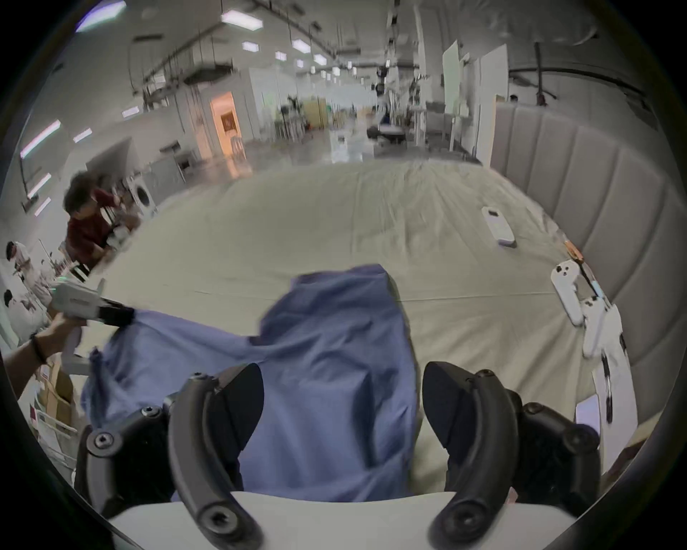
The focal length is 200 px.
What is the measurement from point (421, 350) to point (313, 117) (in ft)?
23.924

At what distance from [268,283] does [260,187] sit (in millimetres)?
533

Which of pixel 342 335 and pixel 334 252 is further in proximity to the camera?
pixel 334 252

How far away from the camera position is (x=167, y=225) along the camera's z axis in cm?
60.5

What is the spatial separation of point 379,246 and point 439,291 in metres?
0.136

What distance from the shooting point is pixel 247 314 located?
0.919 ft

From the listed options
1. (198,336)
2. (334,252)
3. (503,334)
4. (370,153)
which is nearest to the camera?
(503,334)

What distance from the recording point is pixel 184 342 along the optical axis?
0.799 ft

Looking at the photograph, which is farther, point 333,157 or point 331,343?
point 333,157

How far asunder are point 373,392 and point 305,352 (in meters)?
0.090

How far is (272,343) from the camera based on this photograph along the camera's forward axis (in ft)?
0.788

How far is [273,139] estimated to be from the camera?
5.232 metres

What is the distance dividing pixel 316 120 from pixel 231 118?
295.3 centimetres

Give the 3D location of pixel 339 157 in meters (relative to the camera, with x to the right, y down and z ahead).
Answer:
(-0.074, -1.819, 2.794)

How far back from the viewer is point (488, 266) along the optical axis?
30.1cm

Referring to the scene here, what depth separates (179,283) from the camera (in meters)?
0.345

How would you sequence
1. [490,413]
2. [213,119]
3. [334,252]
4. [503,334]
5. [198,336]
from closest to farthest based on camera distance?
[490,413] → [503,334] → [198,336] → [334,252] → [213,119]

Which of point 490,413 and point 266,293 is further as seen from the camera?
point 266,293

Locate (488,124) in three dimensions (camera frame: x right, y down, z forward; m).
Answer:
(1.902, -1.985, 1.722)

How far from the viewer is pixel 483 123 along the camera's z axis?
1837 mm

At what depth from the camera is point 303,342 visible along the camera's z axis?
0.232m

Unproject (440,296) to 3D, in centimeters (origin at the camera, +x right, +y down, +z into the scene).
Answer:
(14.0, 3.1, 27.2)

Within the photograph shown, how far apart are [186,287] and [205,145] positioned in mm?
8096
